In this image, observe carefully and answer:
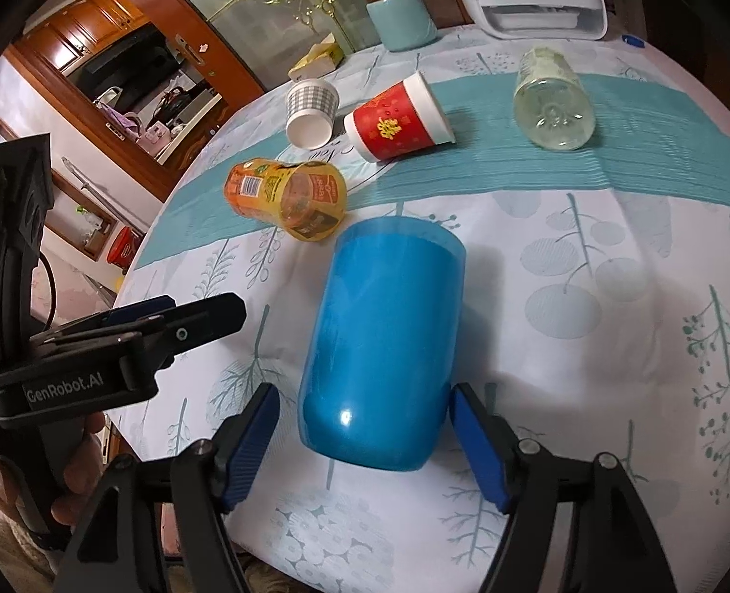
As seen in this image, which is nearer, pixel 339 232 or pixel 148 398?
pixel 148 398

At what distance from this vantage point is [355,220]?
0.755 feet

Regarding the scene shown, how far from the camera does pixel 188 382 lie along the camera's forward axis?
0.769 ft

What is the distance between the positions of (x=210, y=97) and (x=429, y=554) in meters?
2.146

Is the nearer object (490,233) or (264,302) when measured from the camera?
(490,233)

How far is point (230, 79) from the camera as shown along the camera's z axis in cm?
65.3

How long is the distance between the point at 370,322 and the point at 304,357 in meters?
0.095

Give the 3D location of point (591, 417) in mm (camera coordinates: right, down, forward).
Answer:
(108, 55, 101)

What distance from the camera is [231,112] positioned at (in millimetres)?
1497

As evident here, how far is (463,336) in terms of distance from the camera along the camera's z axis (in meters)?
0.151

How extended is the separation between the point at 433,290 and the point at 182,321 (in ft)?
0.327

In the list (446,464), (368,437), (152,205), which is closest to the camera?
(368,437)

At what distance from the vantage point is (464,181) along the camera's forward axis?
0.660 ft

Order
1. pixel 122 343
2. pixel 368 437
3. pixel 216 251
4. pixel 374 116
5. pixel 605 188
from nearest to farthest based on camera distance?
pixel 122 343
pixel 368 437
pixel 605 188
pixel 374 116
pixel 216 251

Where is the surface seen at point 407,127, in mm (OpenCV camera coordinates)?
(34, -134, 205)

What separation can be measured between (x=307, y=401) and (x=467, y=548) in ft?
0.350

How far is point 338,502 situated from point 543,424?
0.378 ft

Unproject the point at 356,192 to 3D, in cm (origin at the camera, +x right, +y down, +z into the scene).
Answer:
(-0.7, -9.1, 24.8)

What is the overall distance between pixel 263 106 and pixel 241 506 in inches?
30.50

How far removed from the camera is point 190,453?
6.6 centimetres

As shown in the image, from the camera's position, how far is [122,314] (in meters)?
0.145

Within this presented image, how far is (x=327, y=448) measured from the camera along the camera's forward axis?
97mm

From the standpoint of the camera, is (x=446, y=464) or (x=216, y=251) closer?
(x=446, y=464)
